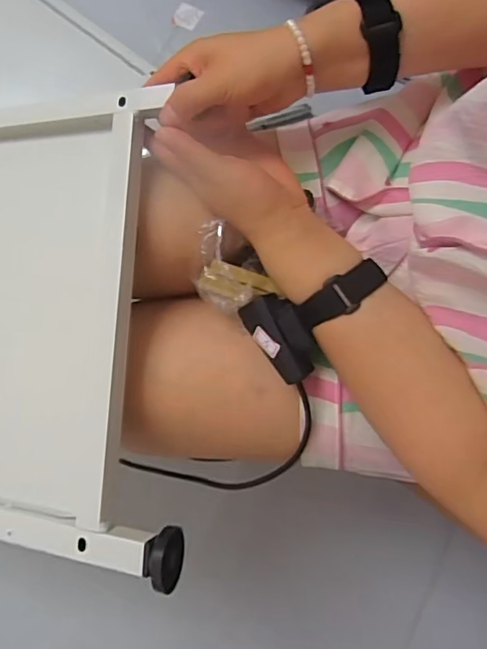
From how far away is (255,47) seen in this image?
35.3cm

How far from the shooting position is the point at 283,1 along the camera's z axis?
930 mm

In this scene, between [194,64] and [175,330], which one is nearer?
[194,64]

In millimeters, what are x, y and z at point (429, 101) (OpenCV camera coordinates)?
(171, -208, 469)

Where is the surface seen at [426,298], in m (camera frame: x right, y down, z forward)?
(0.131, -0.024, 0.399)

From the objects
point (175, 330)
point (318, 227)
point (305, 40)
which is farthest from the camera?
point (175, 330)

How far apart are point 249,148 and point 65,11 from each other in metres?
0.713

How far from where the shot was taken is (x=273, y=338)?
420 mm

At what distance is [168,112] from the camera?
14.60 inches

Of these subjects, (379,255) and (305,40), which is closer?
(305,40)

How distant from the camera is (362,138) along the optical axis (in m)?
0.451

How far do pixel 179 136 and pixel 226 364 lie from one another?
19.0 centimetres

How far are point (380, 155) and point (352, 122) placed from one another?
4.2 centimetres

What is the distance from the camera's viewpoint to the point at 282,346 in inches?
16.40

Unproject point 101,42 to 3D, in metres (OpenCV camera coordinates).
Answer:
(-0.266, -0.532, 0.885)

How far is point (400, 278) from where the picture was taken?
17.41 inches

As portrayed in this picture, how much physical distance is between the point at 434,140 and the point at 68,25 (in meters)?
0.814

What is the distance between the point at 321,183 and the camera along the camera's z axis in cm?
45.4

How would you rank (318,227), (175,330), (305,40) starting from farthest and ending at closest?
(175,330), (318,227), (305,40)

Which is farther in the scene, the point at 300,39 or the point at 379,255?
the point at 379,255

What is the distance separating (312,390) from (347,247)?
0.123 m

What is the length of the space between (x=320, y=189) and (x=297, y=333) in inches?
5.34

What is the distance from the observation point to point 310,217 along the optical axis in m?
0.413
